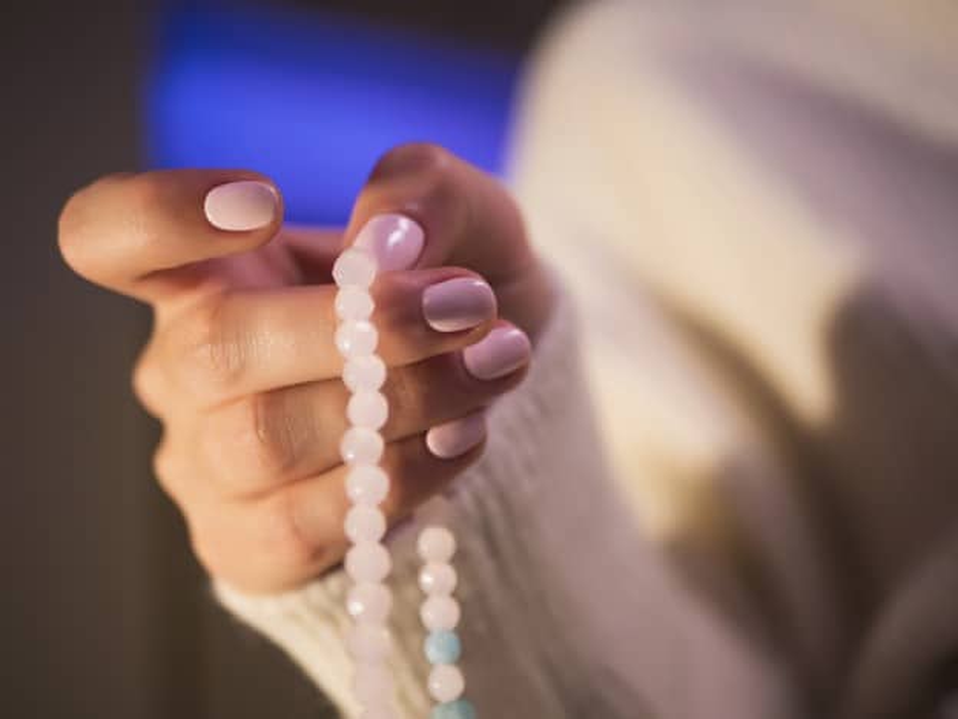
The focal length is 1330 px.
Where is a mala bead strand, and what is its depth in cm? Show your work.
Position in the image: (375, 523)
Opposite edges: (343, 255), (435, 716)
Size in pixels = sqrt((435 - 343)^2 + (716 - 255)^2) = 470 px
Physical size: about 8.6 cm
Distance = focal length * physical size / size in pixels = 1330 * 8.6 / 470 = 24.3 cm
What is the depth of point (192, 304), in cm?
27.5
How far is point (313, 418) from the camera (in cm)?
26.0
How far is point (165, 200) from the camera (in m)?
0.243
